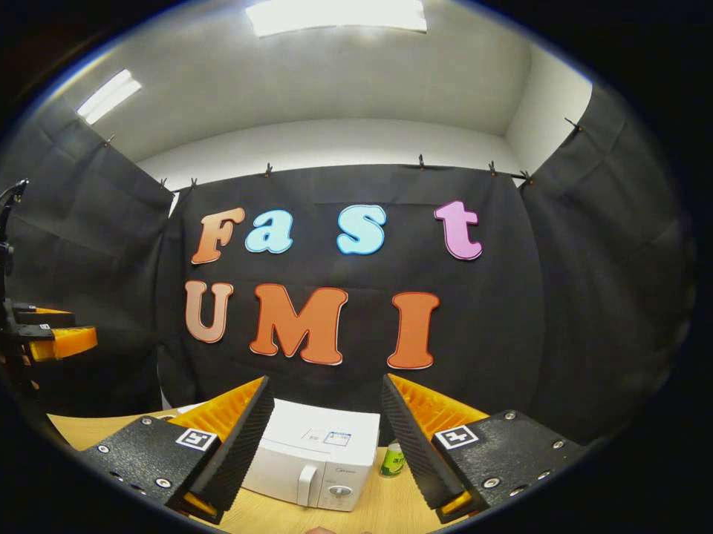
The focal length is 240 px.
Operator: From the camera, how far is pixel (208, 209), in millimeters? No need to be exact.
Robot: 1040
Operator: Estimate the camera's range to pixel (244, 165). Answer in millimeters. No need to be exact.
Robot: 1616
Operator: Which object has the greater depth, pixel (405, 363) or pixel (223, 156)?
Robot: pixel (223, 156)
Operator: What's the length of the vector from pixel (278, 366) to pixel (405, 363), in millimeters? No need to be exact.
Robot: 445
